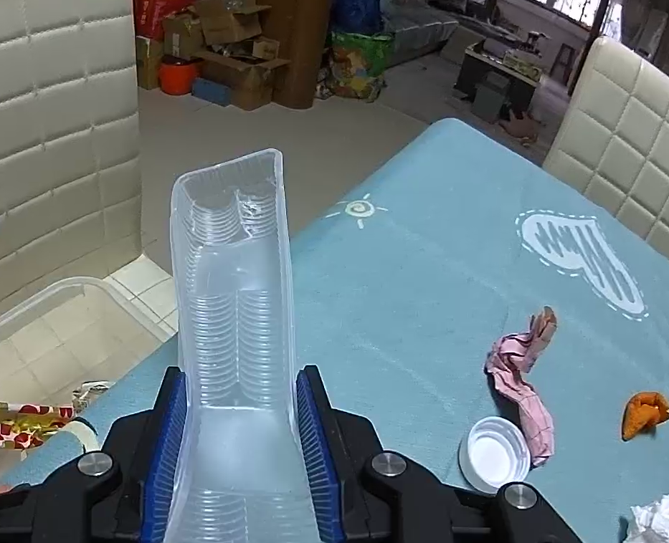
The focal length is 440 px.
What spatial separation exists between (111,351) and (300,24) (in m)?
1.98

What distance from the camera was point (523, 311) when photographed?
0.30 m

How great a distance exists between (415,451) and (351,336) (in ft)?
0.24

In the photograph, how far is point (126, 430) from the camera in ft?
0.28

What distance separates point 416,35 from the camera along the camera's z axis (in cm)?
320.9

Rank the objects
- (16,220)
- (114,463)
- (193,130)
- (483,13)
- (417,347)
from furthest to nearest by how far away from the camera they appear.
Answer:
(483,13) → (193,130) → (16,220) → (417,347) → (114,463)

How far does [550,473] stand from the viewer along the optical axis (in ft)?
0.70

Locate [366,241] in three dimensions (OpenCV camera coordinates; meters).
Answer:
(0.022, -0.021, 0.310)

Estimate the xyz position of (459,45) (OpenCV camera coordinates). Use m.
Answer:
(1.357, -2.223, 3.922)

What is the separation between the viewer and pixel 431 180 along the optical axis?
40.0 cm

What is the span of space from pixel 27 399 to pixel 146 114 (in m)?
1.79

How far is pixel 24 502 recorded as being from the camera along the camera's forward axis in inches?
2.34

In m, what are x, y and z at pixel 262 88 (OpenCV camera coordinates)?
(-0.332, -0.929, 2.092)

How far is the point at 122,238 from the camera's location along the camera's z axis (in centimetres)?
59.0

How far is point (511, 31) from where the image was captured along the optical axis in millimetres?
4762

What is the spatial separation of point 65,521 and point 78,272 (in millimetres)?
589

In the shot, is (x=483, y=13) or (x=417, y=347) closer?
(x=417, y=347)

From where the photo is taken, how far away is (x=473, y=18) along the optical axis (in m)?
4.58

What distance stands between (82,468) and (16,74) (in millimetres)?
446

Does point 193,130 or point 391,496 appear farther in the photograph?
point 193,130

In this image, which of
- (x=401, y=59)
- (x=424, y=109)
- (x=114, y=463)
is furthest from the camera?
(x=401, y=59)

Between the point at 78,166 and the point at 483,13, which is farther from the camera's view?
the point at 483,13

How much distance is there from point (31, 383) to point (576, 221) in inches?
26.09
